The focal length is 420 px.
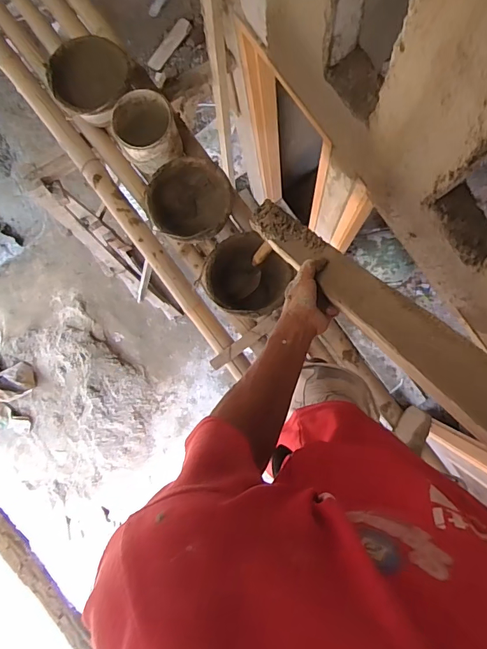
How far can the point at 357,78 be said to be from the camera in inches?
38.51

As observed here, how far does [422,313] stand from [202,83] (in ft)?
4.769

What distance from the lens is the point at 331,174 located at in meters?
1.369

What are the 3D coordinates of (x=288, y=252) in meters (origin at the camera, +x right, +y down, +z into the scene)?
(0.075, -0.120, 0.699)

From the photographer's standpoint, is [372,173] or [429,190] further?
[372,173]

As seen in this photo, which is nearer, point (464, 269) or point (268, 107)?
point (464, 269)

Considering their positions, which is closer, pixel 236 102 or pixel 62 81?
pixel 62 81

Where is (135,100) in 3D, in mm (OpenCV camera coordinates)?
(-334, -692, 1300)

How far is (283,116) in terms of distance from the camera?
7.081ft

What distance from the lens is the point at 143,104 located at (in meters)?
1.310

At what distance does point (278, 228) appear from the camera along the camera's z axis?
0.742 meters

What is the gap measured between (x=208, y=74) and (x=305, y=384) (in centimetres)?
134.9

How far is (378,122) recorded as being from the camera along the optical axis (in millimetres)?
896

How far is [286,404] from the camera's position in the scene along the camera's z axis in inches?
20.95

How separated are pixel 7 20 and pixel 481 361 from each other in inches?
80.58

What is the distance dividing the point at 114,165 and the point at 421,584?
5.038 feet

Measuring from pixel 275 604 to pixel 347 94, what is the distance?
106.9cm

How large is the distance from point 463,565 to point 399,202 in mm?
965

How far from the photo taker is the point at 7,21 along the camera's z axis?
1611mm

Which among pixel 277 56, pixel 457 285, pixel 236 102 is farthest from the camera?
pixel 236 102

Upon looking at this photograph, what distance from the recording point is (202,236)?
4.139 ft

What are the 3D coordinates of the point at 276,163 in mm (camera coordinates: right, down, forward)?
(183, -898, 2348)

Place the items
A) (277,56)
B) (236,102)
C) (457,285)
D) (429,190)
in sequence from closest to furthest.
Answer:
(429,190) < (457,285) < (277,56) < (236,102)
